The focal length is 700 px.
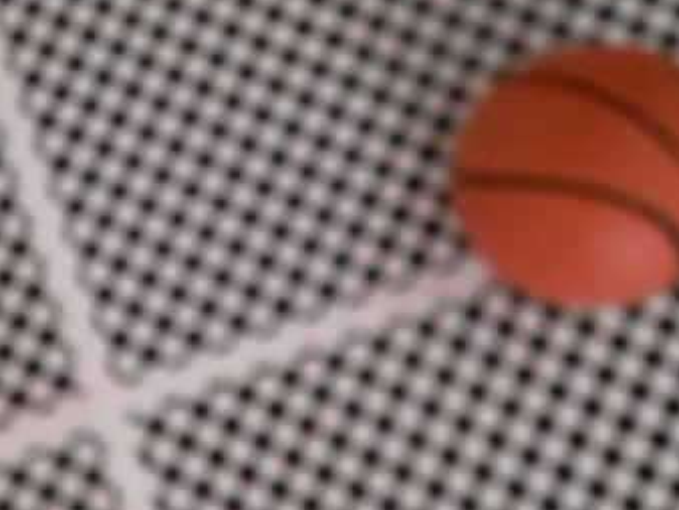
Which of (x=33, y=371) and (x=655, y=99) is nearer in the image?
(x=655, y=99)

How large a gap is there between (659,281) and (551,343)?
2.18 inches

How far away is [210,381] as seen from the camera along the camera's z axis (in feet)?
0.64

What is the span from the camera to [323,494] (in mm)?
201

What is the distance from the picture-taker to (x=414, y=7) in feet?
0.67

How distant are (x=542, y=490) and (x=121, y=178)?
0.15 metres

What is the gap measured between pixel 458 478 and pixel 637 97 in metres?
0.11

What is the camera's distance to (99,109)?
0.647 ft

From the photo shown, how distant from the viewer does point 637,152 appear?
15.1 centimetres

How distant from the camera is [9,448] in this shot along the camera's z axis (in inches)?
7.52

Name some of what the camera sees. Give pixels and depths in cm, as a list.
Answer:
- basketball [597, 176]: 15.1 cm

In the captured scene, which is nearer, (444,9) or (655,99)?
(655,99)

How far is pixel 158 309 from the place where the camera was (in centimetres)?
19.8

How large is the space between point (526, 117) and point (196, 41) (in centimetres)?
9.8

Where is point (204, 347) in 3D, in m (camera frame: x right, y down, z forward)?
(-0.038, 0.027, 0.199)

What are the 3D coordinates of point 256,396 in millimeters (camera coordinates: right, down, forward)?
(-24, 40, 202)

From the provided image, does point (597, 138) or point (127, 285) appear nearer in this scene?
point (597, 138)

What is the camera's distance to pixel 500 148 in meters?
0.16
